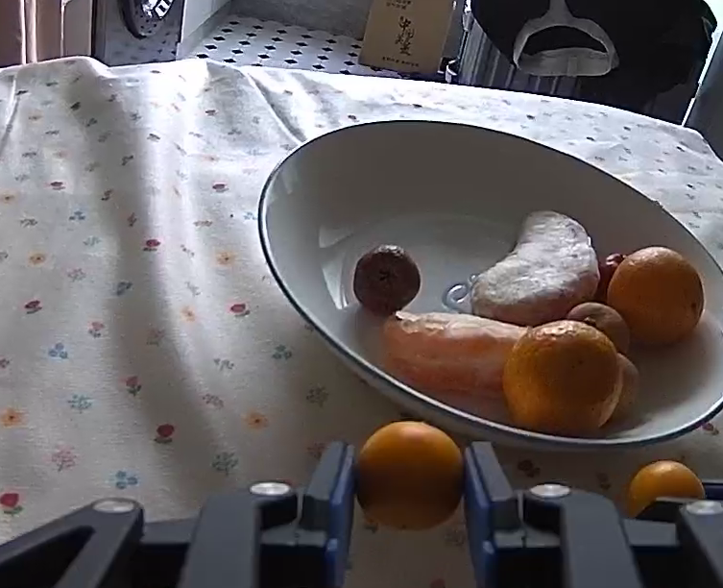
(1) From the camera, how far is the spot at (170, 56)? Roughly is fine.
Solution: 205 centimeters.
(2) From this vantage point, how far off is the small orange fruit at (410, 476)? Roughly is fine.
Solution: 13 centimeters.
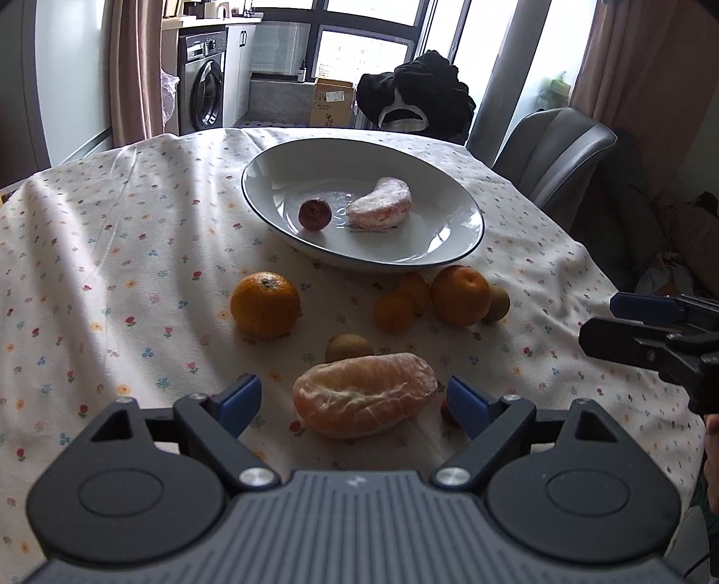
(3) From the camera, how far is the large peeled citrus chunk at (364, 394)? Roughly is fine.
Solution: 16 centimeters.
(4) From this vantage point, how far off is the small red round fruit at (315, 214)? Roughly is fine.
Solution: 25 centimeters.
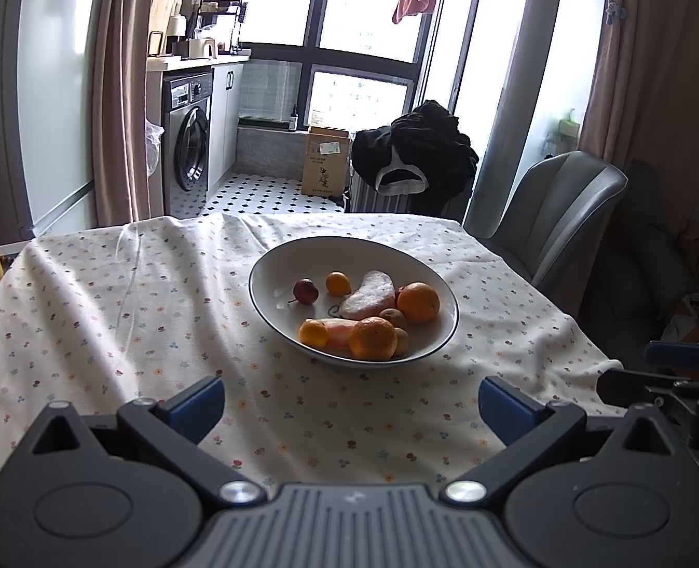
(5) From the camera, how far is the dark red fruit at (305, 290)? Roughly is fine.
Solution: 39 centimeters.
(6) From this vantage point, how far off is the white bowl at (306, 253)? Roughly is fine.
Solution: 43 centimeters.
